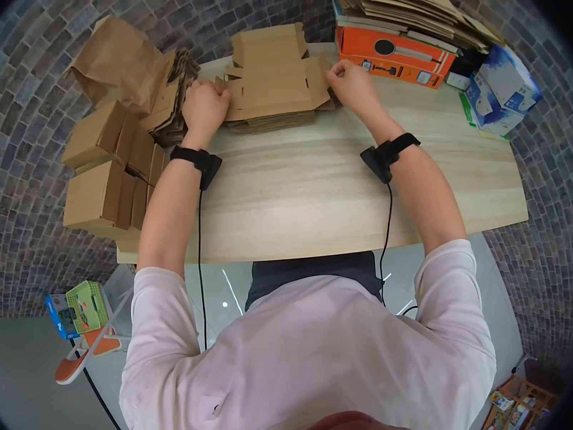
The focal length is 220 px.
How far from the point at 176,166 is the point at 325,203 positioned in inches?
10.91

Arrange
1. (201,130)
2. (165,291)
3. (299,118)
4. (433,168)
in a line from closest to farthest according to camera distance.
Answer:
(165,291) → (433,168) → (201,130) → (299,118)

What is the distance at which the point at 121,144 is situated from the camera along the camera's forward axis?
292 mm

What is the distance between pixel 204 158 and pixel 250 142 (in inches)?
5.63

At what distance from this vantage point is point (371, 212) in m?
0.42

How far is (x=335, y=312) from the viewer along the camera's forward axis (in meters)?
0.31

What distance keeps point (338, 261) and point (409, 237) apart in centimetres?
18.7

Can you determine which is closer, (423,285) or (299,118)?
(423,285)

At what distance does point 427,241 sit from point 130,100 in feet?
2.06

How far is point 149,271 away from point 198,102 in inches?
11.59

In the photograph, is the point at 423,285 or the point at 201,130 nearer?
the point at 423,285

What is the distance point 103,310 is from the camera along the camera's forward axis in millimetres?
714

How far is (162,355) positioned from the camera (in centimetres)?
18.4

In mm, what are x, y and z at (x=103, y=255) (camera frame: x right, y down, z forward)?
(-1135, 250, 1014)

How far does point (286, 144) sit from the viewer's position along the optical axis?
45.9 centimetres

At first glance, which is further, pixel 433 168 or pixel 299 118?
pixel 299 118

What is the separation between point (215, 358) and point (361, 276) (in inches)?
14.89

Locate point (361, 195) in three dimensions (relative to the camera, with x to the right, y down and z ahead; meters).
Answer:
(0.150, -0.039, 0.424)

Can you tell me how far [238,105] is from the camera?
426 millimetres

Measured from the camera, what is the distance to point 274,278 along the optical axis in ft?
1.79

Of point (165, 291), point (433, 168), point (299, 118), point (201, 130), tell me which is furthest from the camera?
point (299, 118)

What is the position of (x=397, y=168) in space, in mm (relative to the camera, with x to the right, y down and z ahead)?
(178, -73, 316)

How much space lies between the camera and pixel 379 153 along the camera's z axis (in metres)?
0.33
